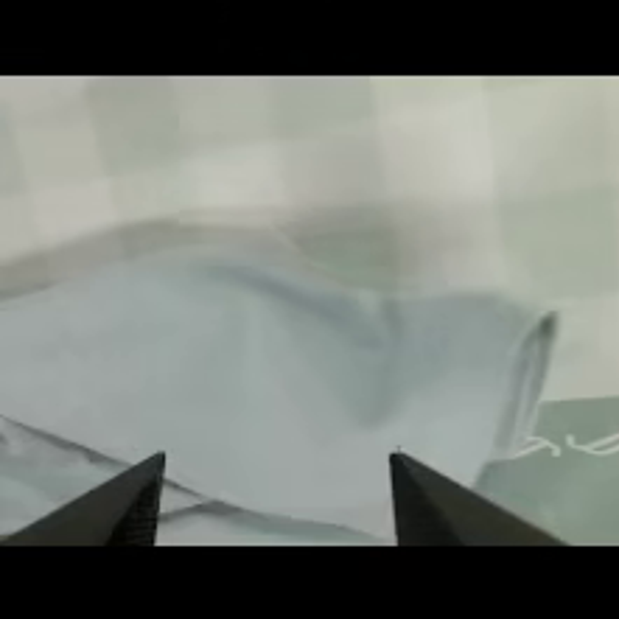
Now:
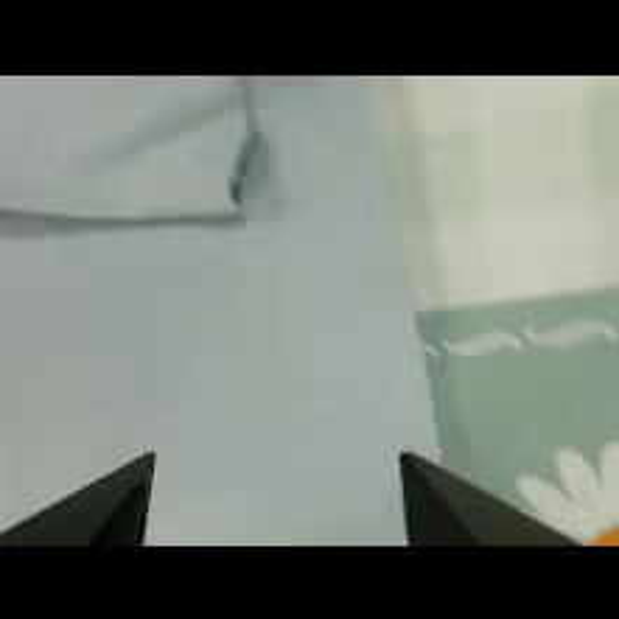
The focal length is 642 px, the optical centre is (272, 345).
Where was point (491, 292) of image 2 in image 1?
[596, 378]
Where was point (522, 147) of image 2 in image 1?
out of view
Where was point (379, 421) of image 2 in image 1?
hidden
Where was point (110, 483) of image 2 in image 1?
on the gripper
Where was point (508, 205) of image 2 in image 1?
out of view
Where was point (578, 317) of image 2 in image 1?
out of view
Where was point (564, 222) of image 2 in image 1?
out of view
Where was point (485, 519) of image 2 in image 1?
on the gripper
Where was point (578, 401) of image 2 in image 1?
out of view
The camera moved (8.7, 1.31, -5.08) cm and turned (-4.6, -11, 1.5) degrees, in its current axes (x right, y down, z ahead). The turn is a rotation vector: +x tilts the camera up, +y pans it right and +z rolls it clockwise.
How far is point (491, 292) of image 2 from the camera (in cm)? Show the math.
Match in image 1: (596, 378)
Lens distortion: small
Without the rotation = (596, 378) rotated by (4.6, 11, -1.5) degrees = (770, 316)
Parallax in x = 770 - 491 = 279 px
Pixels from centre = 770 - 272 = 498 px
Depth = (focal length * move right - pixels from centre * move ahead) / parallax = (642 * 8.7 - 498 * (-5.08)) / 279 = (5585.4 - (-2529.84)) / 279 = 8115.24 / 279 = 29.1 cm
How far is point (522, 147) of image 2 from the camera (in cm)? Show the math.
Match in image 1: out of view, so can't triangulate
Depth by eye ~ 26.7 cm
